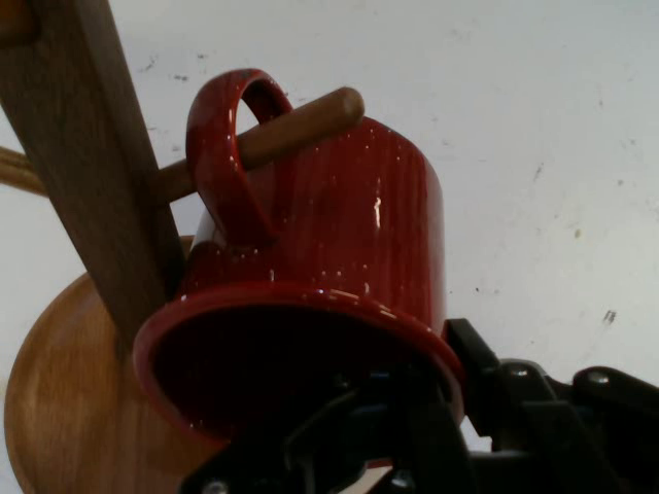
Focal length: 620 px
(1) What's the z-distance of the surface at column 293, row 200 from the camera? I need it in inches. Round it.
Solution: about 6 inches
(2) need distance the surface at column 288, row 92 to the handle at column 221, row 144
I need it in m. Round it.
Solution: about 0.27 meters
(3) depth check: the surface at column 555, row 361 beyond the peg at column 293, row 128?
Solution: yep
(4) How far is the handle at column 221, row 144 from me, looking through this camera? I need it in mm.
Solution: about 130 millimeters
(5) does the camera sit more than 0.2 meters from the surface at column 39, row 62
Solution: nope
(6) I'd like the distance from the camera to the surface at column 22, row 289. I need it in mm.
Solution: about 318 millimeters
